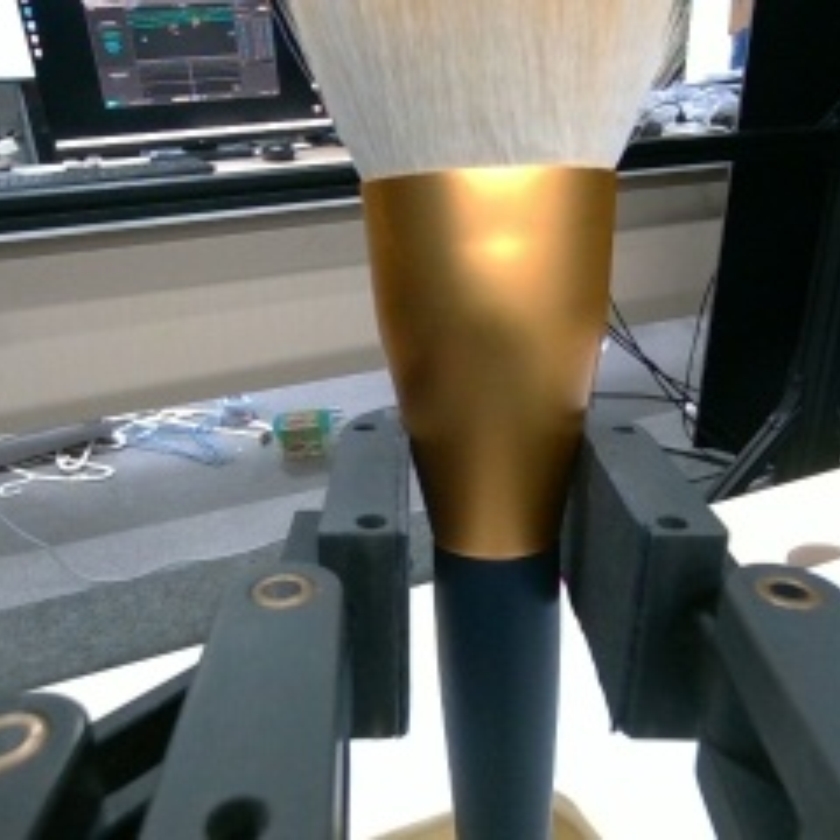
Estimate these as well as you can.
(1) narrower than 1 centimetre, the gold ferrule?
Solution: no
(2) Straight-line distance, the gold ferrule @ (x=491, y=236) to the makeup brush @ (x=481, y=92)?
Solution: About 1.3 centimetres, straight-line.
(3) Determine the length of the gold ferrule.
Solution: Around 4.3 centimetres long.
